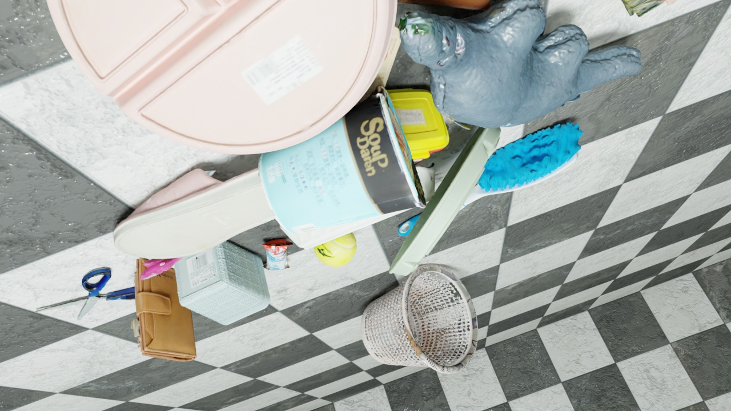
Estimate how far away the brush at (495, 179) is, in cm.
80.7
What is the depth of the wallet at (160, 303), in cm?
73.1
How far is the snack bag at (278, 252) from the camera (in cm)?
81.7
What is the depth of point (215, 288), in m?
0.714
